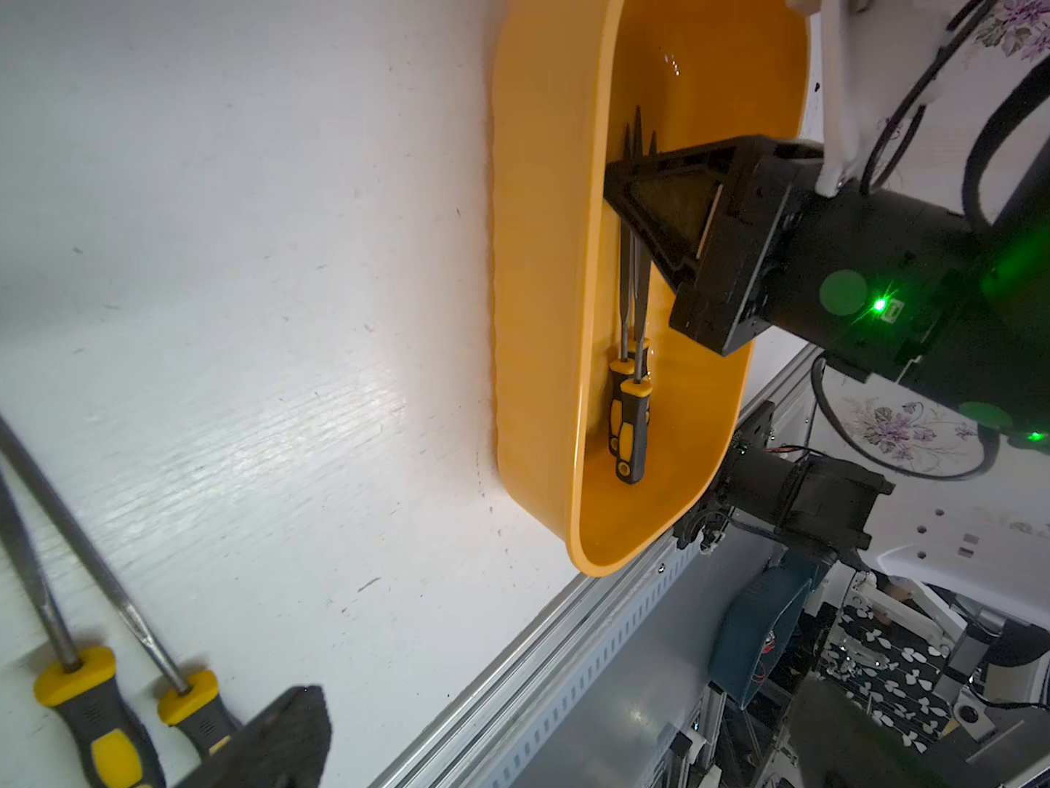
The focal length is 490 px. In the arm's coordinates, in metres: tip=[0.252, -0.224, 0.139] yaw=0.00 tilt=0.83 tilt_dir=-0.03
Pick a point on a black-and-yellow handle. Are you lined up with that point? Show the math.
Black-and-yellow handle: at (118, 755)
Where the gripper would land if lowered vertically: (291, 458)
Gap right in the picture ~ -0.072 m
Gap up in the picture ~ -0.065 m
Picture right, in the arm's axes = (cos(yaw), sin(yaw)) = (cos(0.00), sin(0.00)) = (1.000, 0.000)
Picture up, in the arm's axes = (-sin(yaw), cos(yaw)) = (0.000, 1.000)
Move = gap right * picture right + gap up * picture up = -0.072 * (1.000, 0.000) + (-0.065) * (0.000, 1.000) = (-0.072, -0.065) m
Target = tip + move = (0.252, -0.224) + (-0.072, -0.065) = (0.180, -0.289) m
Distance to move = sqrt((-0.072)**2 + (-0.065)**2) = 0.097 m
Lined up (within 0.02 m)? 0.097 >= 0.02, so no
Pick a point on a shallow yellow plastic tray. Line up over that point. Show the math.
Shallow yellow plastic tray: at (709, 62)
Where the gripper would land if lowered vertically: (291, 458)
Gap right in the picture ~ 0.232 m
Gap up in the picture ~ 0.129 m
Picture right, in the arm's axes = (cos(yaw), sin(yaw)) = (cos(0.00), sin(0.00)) = (1.000, 0.000)
Picture up, in the arm's axes = (-sin(yaw), cos(yaw)) = (0.000, 1.000)
Move = gap right * picture right + gap up * picture up = 0.232 * (1.000, 0.000) + 0.129 * (0.000, 1.000) = (0.232, 0.129) m
Target = tip + move = (0.252, -0.224) + (0.232, 0.129) = (0.484, -0.095) m
Distance to move = sqrt(0.232**2 + 0.129**2) = 0.265 m
Lined up to begin with (within 0.02 m)? 0.265 >= 0.02, so no
